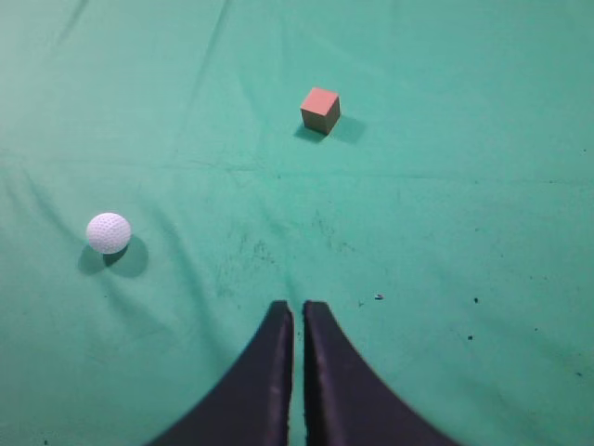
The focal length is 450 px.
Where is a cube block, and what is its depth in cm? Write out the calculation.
Pixel: (320, 111)
Edges: (314, 130), (327, 90)
Size in pixels = √((327 − 314)² + (130 − 90)²) = 42 px
Physical size ≈ 4.4 cm
Depth = focal length × physical size ÷ size in pixels = 450 × 4.4 ÷ 42 = 47.1 cm
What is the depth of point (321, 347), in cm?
9.3
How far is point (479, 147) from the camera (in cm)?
43.6
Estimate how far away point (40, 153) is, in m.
0.546
